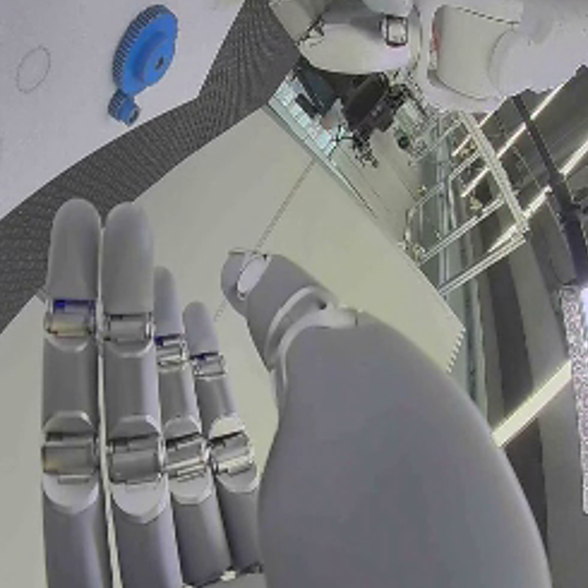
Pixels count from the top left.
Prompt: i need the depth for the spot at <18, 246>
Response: 0.24 m

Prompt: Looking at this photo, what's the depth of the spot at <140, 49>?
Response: 0.21 m

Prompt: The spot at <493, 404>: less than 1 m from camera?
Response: No

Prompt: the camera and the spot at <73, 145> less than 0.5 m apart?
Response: Yes

